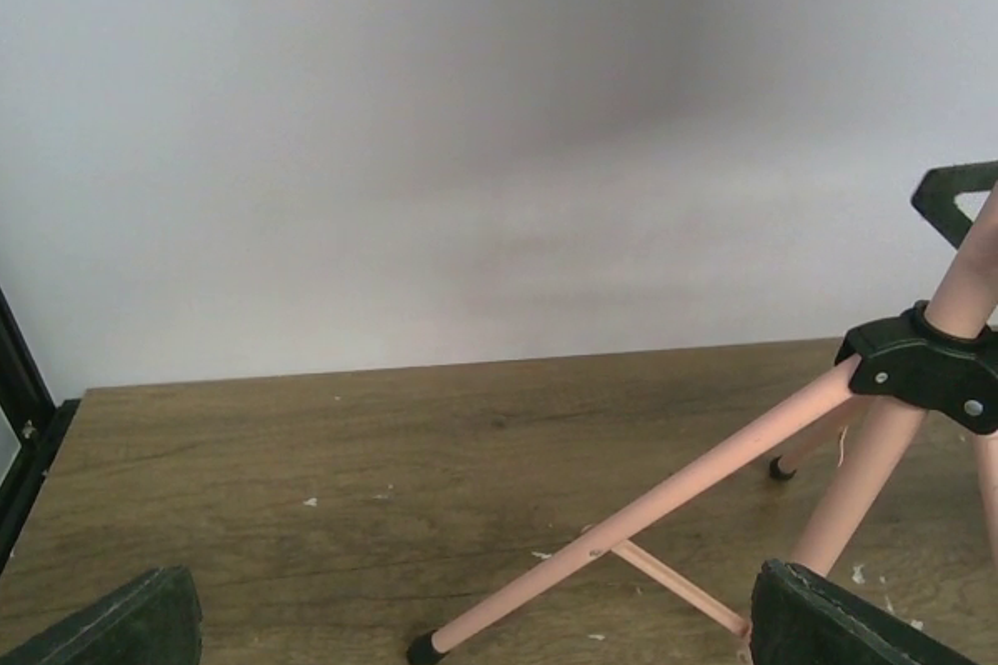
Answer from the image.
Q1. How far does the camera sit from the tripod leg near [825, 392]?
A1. ~25.9 cm

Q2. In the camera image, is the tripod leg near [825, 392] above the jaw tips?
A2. Yes

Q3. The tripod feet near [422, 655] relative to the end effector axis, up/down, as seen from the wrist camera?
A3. 26.1 cm down

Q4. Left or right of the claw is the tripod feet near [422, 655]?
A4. Left

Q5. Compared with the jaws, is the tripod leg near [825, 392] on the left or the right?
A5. Right

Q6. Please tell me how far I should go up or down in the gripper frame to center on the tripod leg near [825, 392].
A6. 4.7 cm down

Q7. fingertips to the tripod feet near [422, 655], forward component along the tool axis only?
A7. ~21.8 cm

